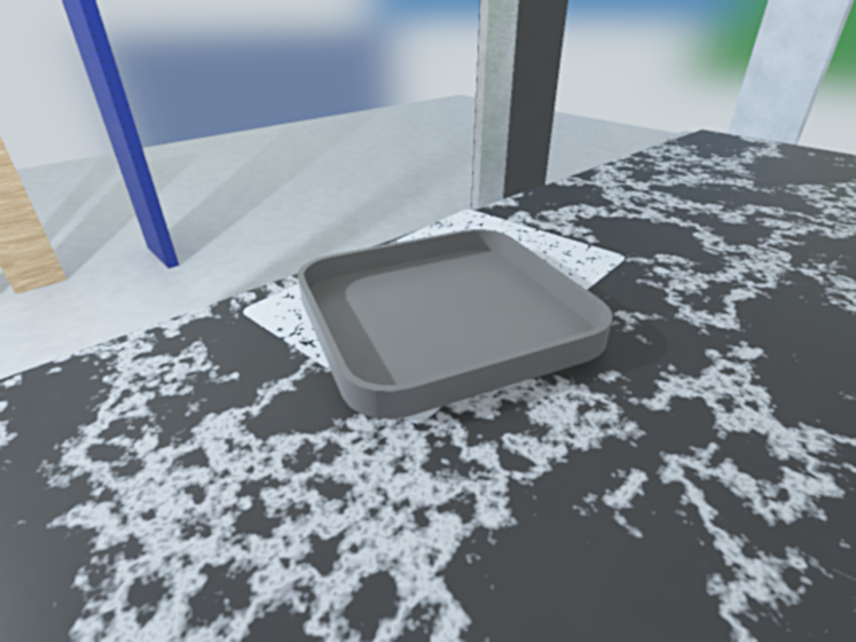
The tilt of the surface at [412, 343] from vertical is 90 deg.
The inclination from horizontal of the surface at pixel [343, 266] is 89 deg.
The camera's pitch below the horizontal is 33 deg.
